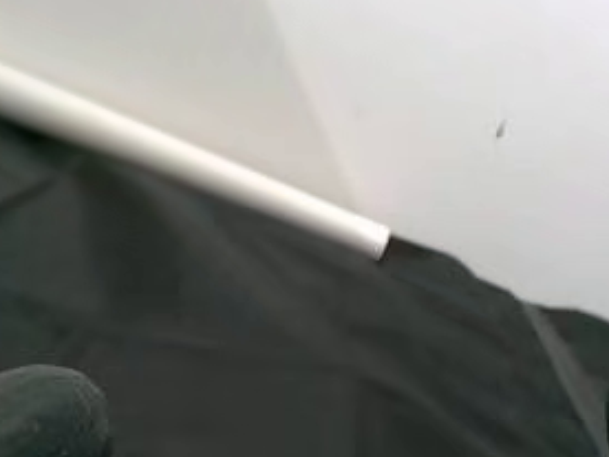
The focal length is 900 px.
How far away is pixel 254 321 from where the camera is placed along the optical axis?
0.45 metres

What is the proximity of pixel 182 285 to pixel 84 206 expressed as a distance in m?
0.10

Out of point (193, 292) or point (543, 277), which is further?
point (543, 277)

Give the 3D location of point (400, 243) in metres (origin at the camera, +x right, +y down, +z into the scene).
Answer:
(0.072, 0.012, 0.683)

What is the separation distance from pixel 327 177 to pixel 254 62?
0.327 feet

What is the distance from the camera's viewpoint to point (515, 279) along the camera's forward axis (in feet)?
2.26

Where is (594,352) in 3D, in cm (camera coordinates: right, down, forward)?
(19.7, 8.4, 61.2)

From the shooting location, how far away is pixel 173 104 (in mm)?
679

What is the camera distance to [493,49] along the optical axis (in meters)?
0.66

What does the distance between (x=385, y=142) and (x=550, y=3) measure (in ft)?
0.49

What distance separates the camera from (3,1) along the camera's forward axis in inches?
26.50

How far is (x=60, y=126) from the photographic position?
0.64 metres

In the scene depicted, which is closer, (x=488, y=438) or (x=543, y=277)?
(x=488, y=438)

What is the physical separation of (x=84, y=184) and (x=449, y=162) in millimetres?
269

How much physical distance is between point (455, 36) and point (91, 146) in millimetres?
272

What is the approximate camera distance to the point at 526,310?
0.66 metres

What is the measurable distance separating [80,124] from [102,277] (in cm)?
22.8

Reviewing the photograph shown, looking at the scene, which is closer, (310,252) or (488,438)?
(488,438)

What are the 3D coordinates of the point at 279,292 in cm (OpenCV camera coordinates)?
(-1.5, 3.6, 50.7)

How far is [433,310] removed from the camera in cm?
58.1

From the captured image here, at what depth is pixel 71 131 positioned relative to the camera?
0.64 meters
